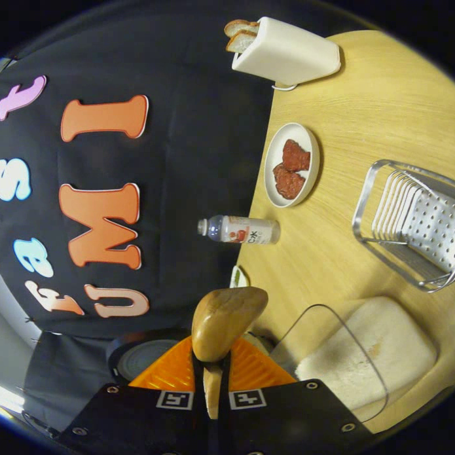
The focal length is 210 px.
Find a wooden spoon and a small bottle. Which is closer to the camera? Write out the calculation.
Wooden spoon: at (224, 321), depth ≈ 9.5 cm
Small bottle: at (240, 230), depth ≈ 43.8 cm
Compare the depths: 9.5 < 43.8
Answer: wooden spoon
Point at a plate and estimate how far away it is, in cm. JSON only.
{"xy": [275, 157], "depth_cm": 45.5}
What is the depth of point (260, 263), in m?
0.59
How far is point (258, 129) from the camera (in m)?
0.56
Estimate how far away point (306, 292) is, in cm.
35.5
